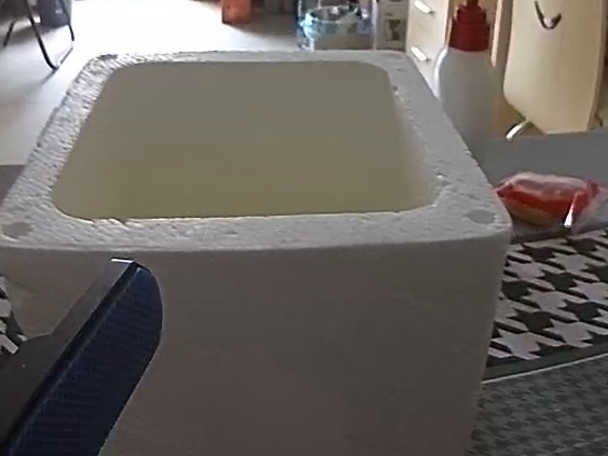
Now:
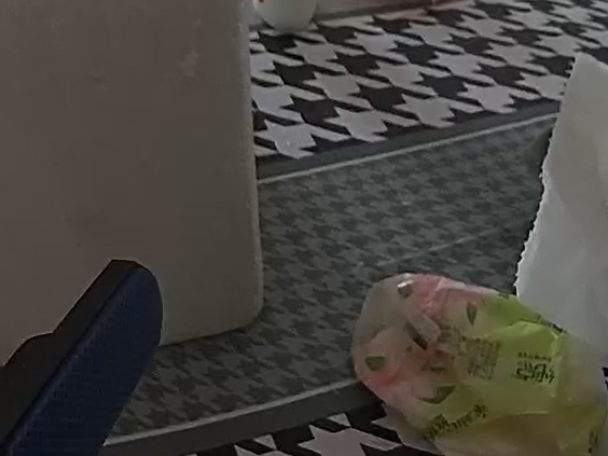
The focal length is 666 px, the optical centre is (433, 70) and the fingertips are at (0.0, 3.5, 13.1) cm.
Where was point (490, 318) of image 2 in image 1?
out of view
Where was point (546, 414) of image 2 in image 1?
out of view
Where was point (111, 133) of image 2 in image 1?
[391, 385]
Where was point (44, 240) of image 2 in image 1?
[320, 445]
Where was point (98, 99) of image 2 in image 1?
[388, 367]
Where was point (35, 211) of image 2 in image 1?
[320, 429]
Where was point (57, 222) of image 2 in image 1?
[334, 435]
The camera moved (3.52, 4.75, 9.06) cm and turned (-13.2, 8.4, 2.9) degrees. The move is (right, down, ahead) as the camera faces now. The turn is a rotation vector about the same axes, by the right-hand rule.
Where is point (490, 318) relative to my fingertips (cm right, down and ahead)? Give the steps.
Same point in image 1: out of view, so can't triangulate
Depth ≈ 18.7 cm
Right of the camera ≈ 1.7 cm
Down from the camera ≈ 7.3 cm
Offset = (right, down, depth) - fingertips = (1.7, 7.3, 18.7) - (0.0, 3.5, 13.1) = (1.7, 3.8, 5.6) cm
Between the fingers? no
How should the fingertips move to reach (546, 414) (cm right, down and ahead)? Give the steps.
Same point in image 1: out of view, so can't triangulate
Depth ≈ 16.6 cm
Right of the camera ≈ 3.1 cm
Down from the camera ≈ 9.6 cm
Offset = (right, down, depth) - fingertips = (3.1, 9.6, 16.6) - (0.0, 3.5, 13.1) = (3.1, 6.1, 3.5) cm
Between the fingers? no
